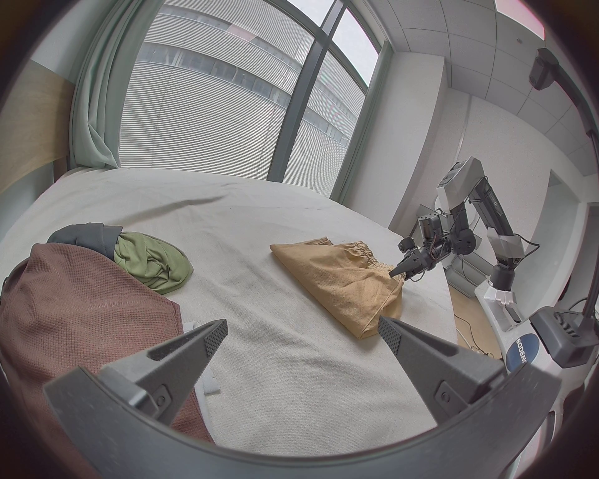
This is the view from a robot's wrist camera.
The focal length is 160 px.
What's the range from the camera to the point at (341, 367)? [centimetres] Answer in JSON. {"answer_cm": 17.3}
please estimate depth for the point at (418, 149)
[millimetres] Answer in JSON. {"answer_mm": 1511}
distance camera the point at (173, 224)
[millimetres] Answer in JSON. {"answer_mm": 320}
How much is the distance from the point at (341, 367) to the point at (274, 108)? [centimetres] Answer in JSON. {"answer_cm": 165.3}
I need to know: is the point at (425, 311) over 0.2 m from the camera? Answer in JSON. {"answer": true}
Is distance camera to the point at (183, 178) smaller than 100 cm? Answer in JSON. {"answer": true}
